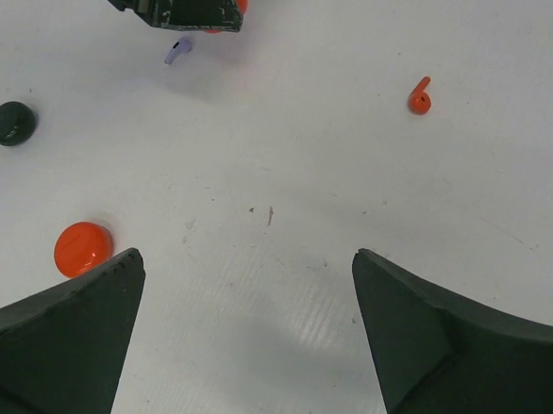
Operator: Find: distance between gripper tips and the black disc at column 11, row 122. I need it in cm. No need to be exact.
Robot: 35
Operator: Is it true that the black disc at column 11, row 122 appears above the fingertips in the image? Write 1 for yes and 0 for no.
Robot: 1
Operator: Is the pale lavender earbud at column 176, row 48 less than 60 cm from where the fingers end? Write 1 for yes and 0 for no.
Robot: 1
